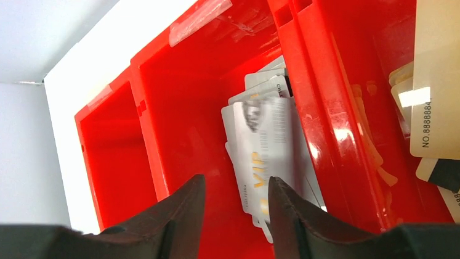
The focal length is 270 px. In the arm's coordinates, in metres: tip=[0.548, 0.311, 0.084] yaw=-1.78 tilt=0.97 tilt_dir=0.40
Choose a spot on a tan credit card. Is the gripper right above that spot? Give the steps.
Tan credit card: pixel (457, 129)
Going straight down, the gripper lands at: (278, 168)
Error right in the image ≈ 0.095 m
Error up in the image ≈ 0.030 m
Image right, in the arm's axes = (cos(yaw), sin(yaw)) = (cos(-1.78), sin(-1.78)) = (-0.208, -0.978)
Image up, in the arm's axes = (-sin(yaw), cos(yaw)) = (0.978, -0.208)
Move = error right * image right + error up * image up = 0.095 * (-0.208, -0.978) + 0.030 * (0.978, -0.208) = (0.010, -0.099) m
Goal = tip + move = (0.548, 0.311) + (0.010, -0.099) = (0.558, 0.212) m
Distance to move = sqrt(0.010^2 + (-0.099)^2) = 0.100 m
Lined up (within 0.02 m)? 0.100 >= 0.02, so no
